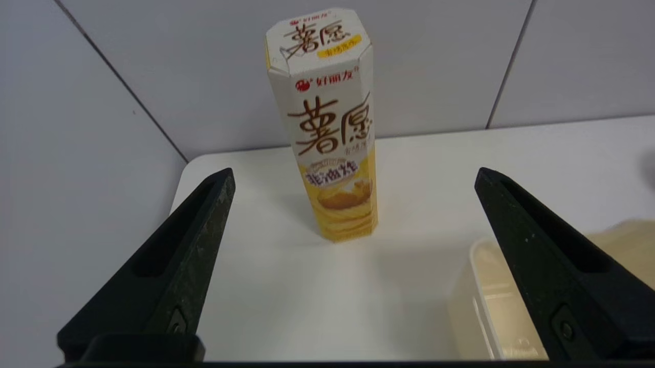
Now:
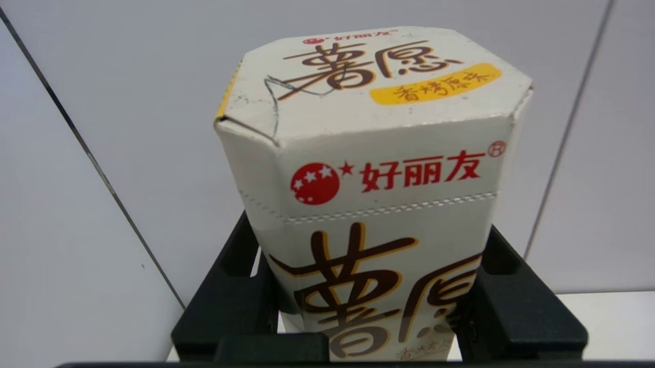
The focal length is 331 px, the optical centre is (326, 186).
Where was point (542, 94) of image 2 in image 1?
out of view
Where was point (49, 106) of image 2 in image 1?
out of view
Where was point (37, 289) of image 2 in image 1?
[32, 119]
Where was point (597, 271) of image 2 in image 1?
[573, 101]
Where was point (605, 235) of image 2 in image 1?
[589, 61]
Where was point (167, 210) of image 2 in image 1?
[144, 48]
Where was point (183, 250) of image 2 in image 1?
[170, 93]
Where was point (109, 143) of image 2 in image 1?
out of view
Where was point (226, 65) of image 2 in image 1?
out of view
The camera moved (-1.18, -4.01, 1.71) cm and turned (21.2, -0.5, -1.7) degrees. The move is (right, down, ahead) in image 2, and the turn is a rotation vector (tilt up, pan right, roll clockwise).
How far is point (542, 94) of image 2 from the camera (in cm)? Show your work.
In image 1: out of view, so can't triangulate
Depth by eye ≈ 24.1 cm
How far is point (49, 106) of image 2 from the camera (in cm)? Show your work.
In image 1: out of view, so can't triangulate
Depth by eye ≈ 26.7 cm
